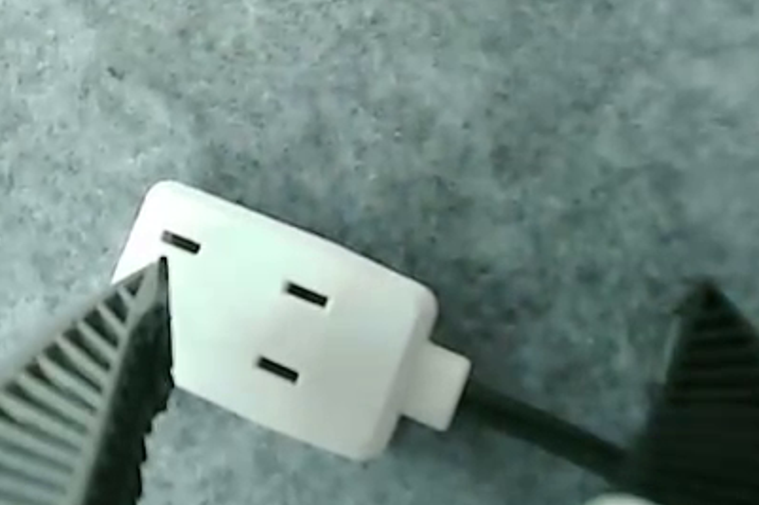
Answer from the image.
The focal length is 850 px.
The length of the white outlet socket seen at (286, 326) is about 0.057 m.
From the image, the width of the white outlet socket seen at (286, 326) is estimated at 0.029 m.
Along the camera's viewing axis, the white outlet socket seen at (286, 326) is 0.129 m out.
